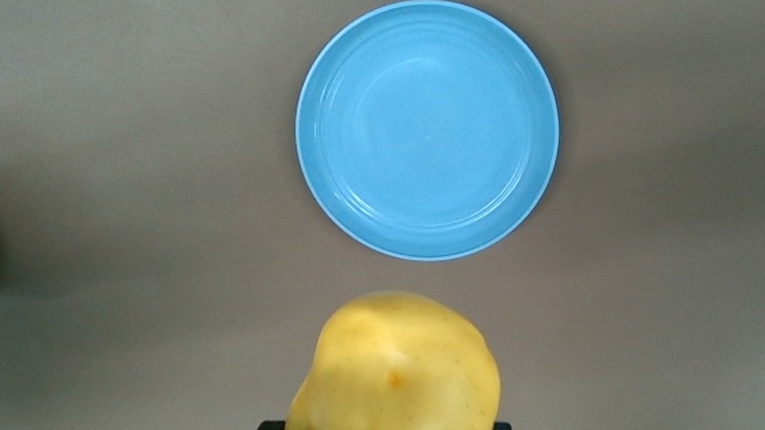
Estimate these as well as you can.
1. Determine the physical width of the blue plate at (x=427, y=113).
~19.7 cm
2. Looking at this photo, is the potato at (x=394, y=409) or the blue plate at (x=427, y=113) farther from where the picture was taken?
the blue plate
